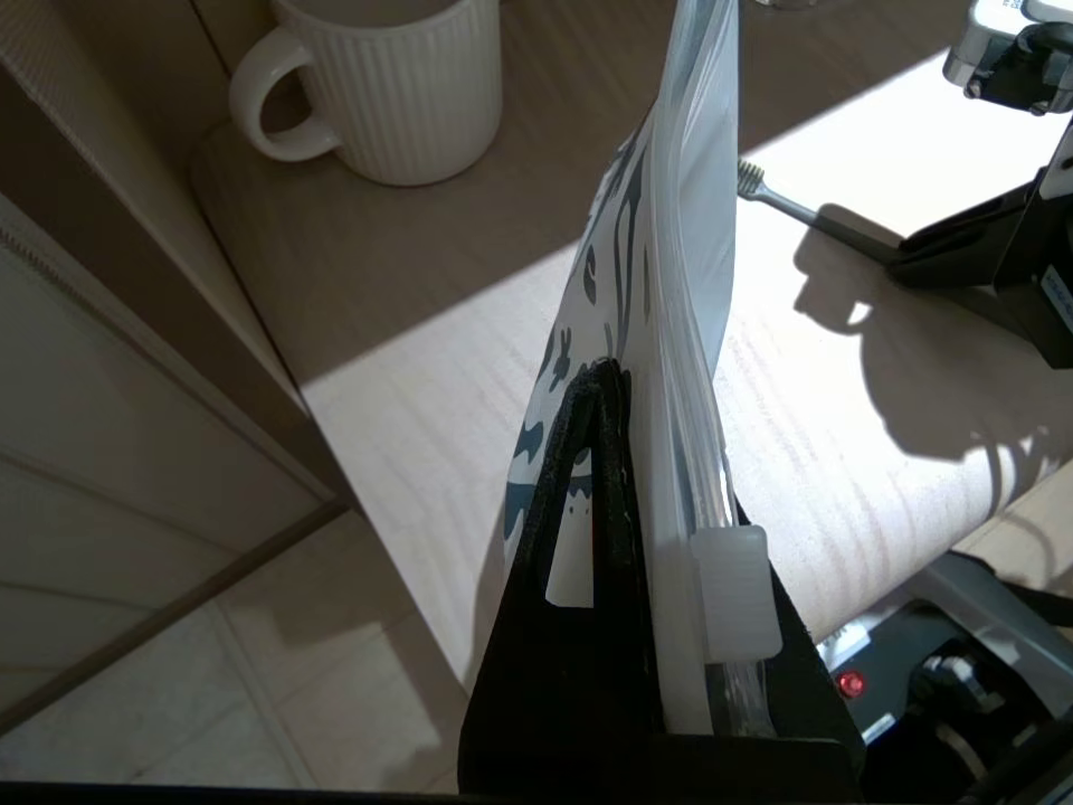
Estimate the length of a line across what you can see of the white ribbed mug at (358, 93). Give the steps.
Real span ≈ 11.7 cm
Endpoints: (229, 93), (502, 93)
Span in pixels = 502 - 229 = 273 px
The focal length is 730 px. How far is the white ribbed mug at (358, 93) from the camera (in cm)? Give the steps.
Distance = focal length × real span / span in pixels = 730 × 11.7 / 273 = 31.3 cm
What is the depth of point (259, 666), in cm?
105.5
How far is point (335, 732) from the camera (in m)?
1.033
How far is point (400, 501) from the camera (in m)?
0.306
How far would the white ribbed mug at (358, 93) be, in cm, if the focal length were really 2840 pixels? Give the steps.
Distance = focal length × real span / span in pixels = 2840 × 11.7 / 273 = 121.7 cm
